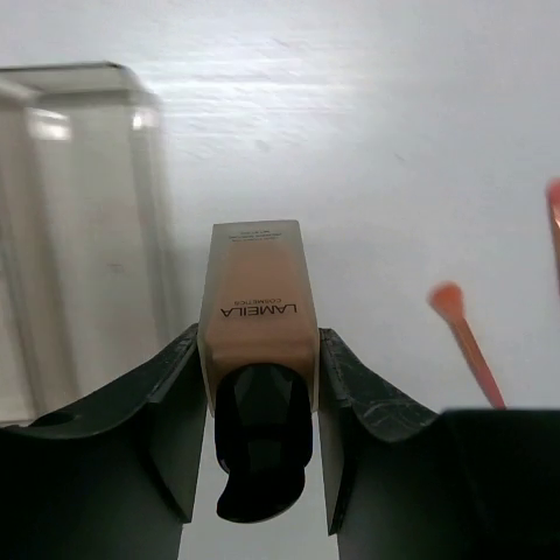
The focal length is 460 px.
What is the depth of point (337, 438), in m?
0.088
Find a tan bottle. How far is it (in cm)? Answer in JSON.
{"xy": [259, 341], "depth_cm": 11.6}
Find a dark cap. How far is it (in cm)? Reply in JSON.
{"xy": [261, 407], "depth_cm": 10.8}
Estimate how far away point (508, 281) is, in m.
0.330
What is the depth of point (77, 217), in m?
0.296
